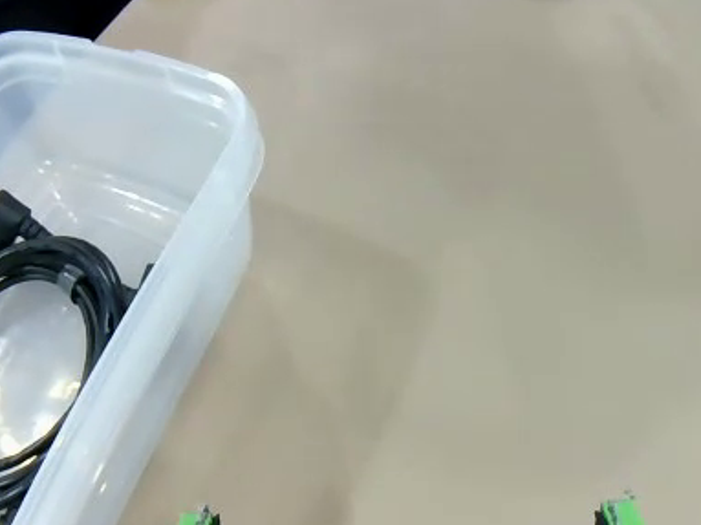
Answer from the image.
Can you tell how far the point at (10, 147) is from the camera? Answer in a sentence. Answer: The point at (10, 147) is at a depth of 0.384m.
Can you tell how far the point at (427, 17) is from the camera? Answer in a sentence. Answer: The point at (427, 17) is at a depth of 0.487m.
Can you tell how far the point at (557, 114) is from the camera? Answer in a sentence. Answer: The point at (557, 114) is at a depth of 0.435m.
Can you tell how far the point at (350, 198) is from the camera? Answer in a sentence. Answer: The point at (350, 198) is at a depth of 0.407m.
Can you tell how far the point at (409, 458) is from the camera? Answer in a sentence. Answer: The point at (409, 458) is at a depth of 0.328m.
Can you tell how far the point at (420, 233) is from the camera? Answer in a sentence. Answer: The point at (420, 233) is at a depth of 0.392m.
